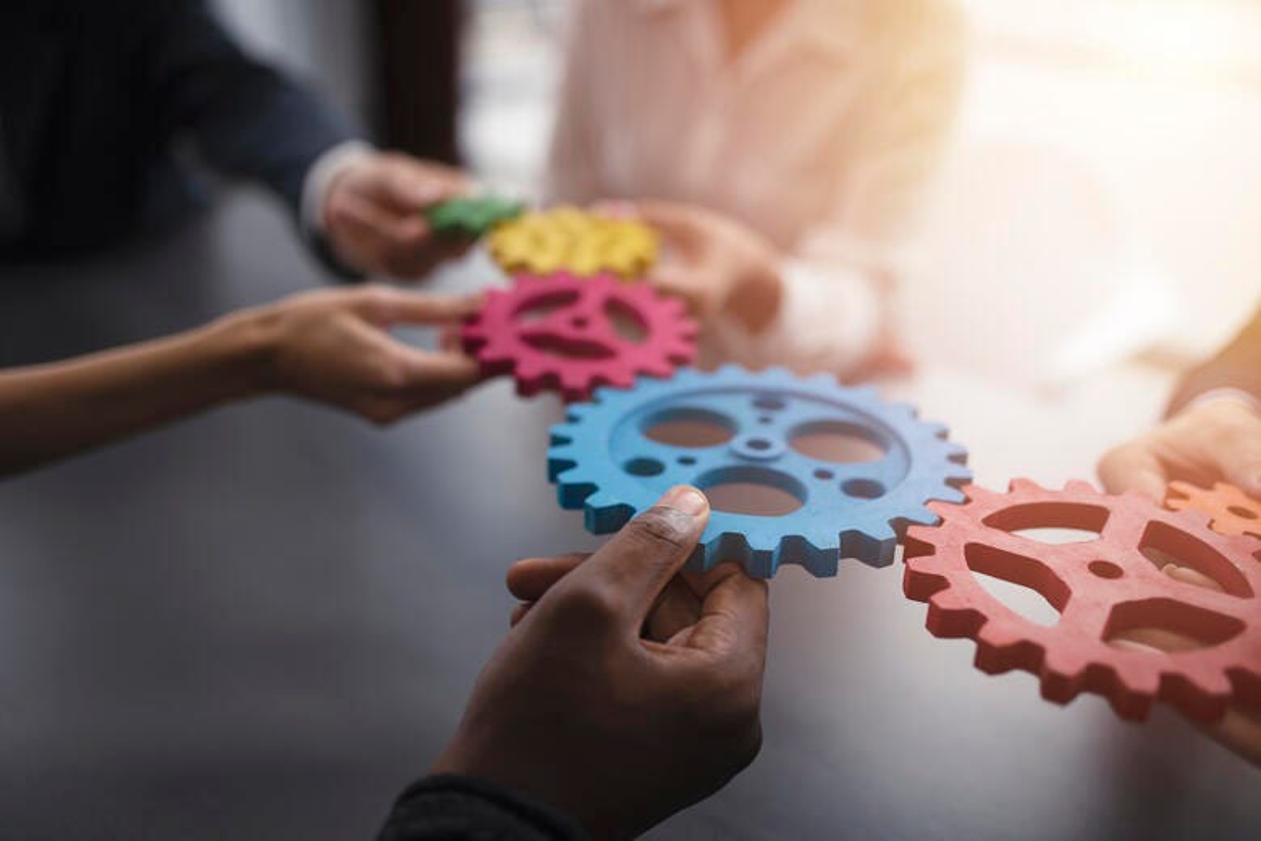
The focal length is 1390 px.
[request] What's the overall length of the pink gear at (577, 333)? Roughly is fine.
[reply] 107 millimetres
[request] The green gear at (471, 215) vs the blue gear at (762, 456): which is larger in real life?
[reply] the blue gear
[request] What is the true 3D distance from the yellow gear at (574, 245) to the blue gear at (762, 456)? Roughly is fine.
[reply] 242 millimetres
